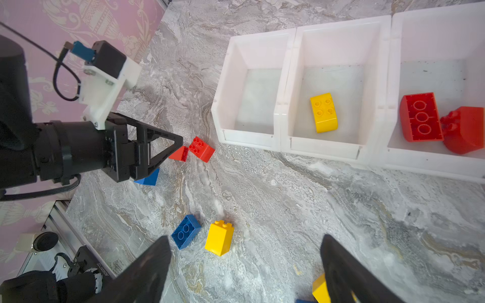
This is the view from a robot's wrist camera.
<question>Tapping the blue lego at pixel column 189, row 227 on its left side as the camera sees it: will that move the blue lego at pixel column 189, row 227 away from the red slope-topped plastic brick at pixel column 418, row 109?</question>
<answer>no</answer>
<question>Would a person facing the camera see the red slope-topped plastic brick at pixel column 418, row 109 to the right of the blue lego at pixel column 189, row 227?</question>
<answer>no</answer>
<question>Cropping in from just one edge, from which edge, top or bottom, would the blue lego at pixel column 189, row 227 survive longer than the red slope-topped plastic brick at pixel column 418, row 109?</question>
<answer>top</answer>
